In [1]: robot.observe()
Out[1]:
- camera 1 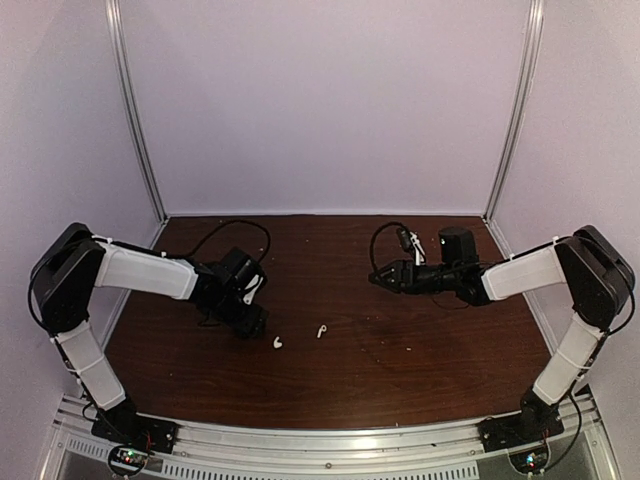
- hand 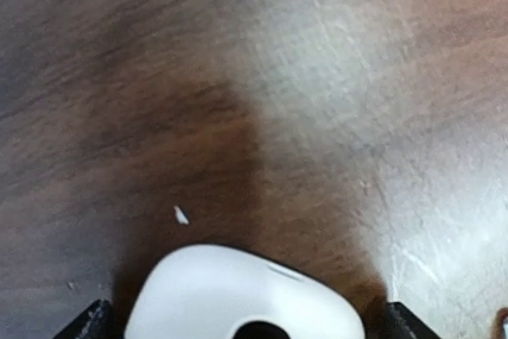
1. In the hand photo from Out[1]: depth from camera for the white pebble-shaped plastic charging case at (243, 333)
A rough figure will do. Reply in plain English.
About 7 cm from the camera.
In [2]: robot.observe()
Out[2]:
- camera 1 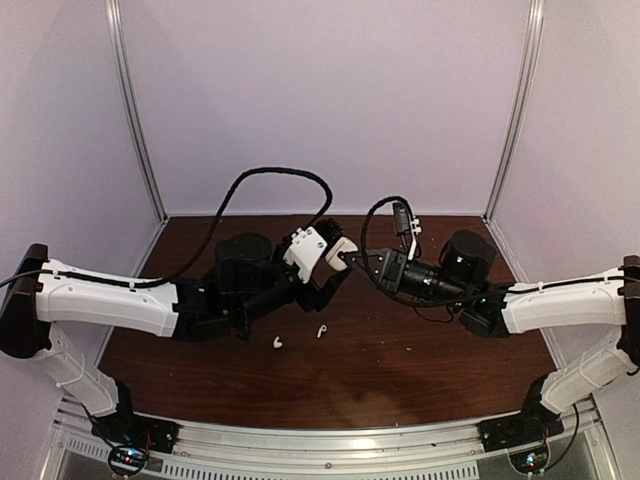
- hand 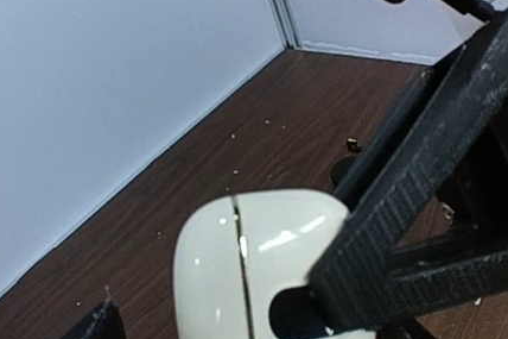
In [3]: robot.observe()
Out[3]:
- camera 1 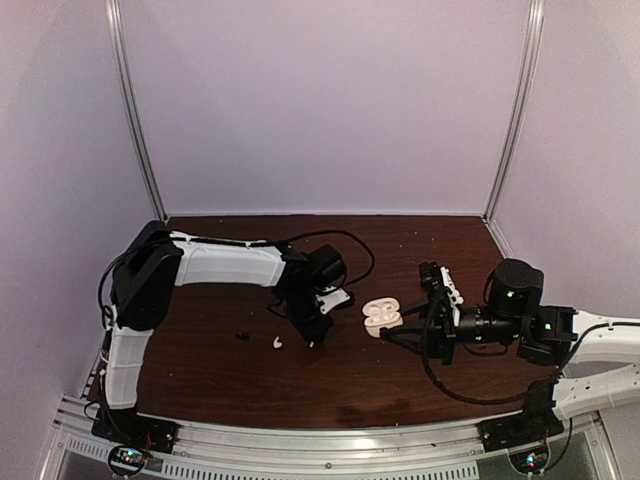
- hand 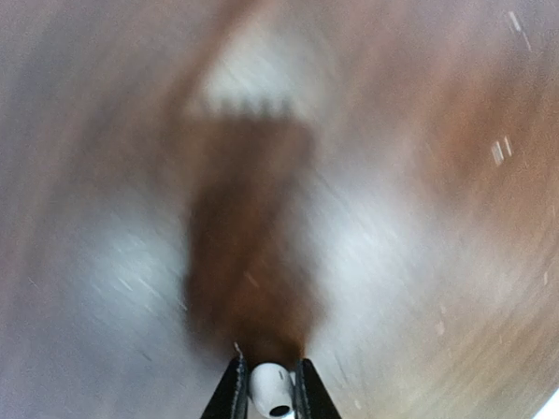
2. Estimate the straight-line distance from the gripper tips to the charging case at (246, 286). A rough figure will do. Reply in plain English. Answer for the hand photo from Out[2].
It's 3 cm.
